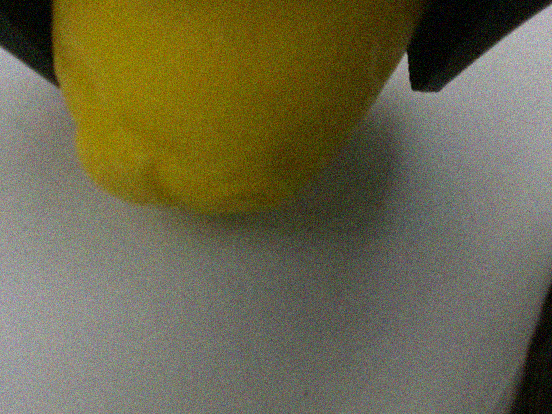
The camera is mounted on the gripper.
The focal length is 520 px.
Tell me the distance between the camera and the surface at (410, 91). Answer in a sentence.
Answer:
It's 15.6 centimetres away.
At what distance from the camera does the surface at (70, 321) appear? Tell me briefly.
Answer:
Around 11.7 centimetres.
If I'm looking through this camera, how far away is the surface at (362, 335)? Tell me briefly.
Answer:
Approximately 12.4 centimetres.
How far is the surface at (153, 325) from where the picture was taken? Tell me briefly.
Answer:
Roughly 11.8 centimetres.
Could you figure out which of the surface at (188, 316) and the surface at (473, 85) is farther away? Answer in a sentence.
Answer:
The surface at (473, 85), it's more distant.
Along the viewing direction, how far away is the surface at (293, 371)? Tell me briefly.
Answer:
11.9 centimetres or so.
